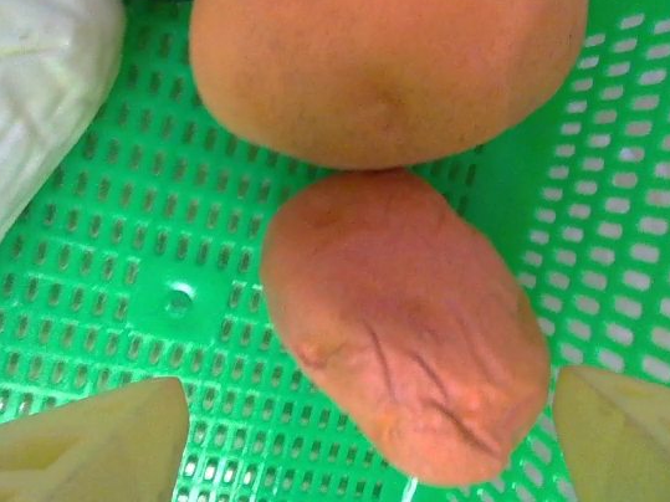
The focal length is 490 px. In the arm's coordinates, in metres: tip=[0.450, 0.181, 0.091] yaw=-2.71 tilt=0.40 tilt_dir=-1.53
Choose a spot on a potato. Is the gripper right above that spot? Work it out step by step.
Potato: pixel (397, 306)
Where the gripper would land: (354, 356)
Gap right in the image ≈ 0.010 m
Gap up in the image ≈ 0.011 m
Image right, in the arm's axes = (cos(yaw), sin(yaw)) = (cos(-2.71), sin(-2.71)) = (-0.908, -0.418)
Image up, in the arm's axes = (-sin(yaw), cos(yaw)) = (0.418, -0.908)
Move = gap right × image right + gap up × image up = 0.010 × (-0.908, -0.418) + 0.011 × (0.418, -0.908) = (-0.004, -0.014) m
Goal = tip + move = (0.450, 0.181) + (-0.004, -0.014) = (0.446, 0.167) m
Distance to move = √((-0.004)² + (-0.014)²) = 0.015 m
Lined up (within 0.02 m)? 0.015 < 0.02, so yes
